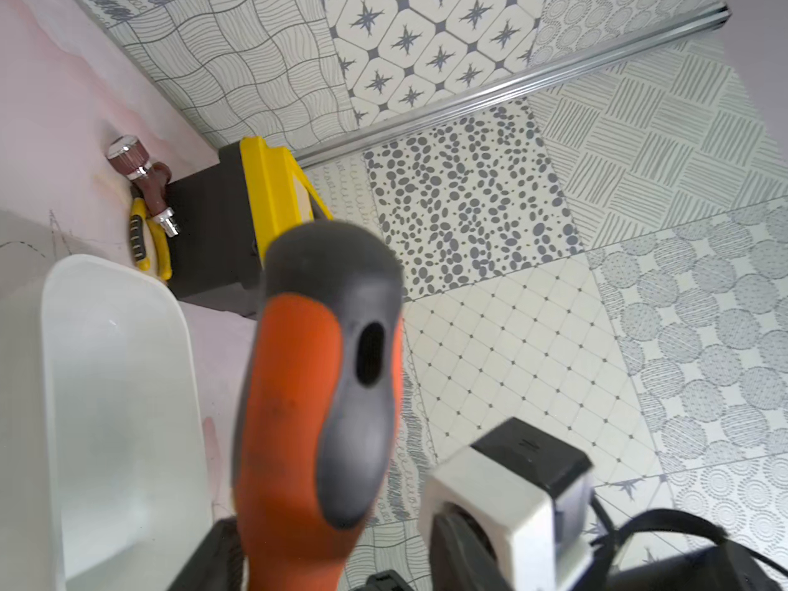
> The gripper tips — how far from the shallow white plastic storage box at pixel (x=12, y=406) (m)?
0.254
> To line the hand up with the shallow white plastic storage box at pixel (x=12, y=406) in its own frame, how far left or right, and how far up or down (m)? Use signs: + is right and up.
(-0.198, -0.079)
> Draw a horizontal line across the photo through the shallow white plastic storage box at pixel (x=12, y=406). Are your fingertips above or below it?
below
